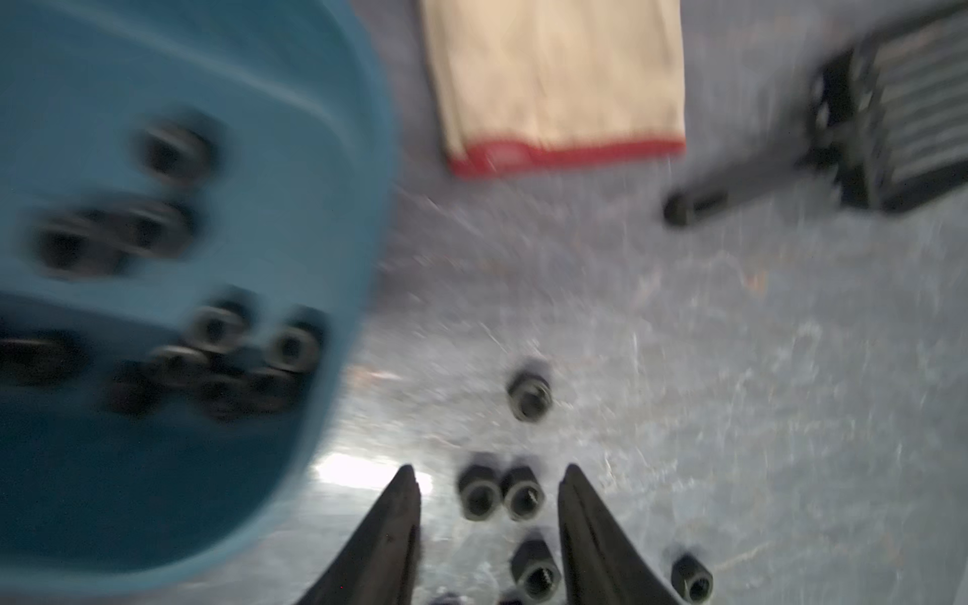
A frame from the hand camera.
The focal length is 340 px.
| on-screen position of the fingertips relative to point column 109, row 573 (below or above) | above |
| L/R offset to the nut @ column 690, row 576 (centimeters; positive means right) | +12.4 |
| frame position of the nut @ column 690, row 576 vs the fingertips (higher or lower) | lower |
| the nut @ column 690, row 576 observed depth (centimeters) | 20.4 |
